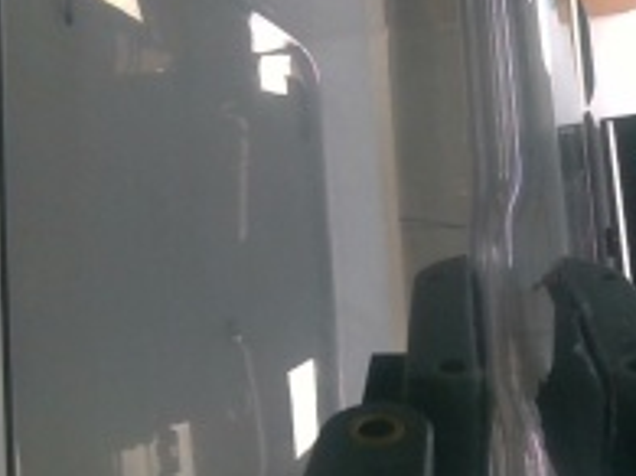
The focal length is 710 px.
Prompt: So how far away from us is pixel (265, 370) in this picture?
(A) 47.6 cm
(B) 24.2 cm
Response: B

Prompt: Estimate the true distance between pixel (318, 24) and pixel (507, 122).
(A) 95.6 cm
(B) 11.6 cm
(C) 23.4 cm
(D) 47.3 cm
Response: C

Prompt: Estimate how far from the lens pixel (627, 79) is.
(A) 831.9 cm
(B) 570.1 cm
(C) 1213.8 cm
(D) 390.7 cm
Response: D

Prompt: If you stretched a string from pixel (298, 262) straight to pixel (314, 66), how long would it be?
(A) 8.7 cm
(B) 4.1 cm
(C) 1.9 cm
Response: A

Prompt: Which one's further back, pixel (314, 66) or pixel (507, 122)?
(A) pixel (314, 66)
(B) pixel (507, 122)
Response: A

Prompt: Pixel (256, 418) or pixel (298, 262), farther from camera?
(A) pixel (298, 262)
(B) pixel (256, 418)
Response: A

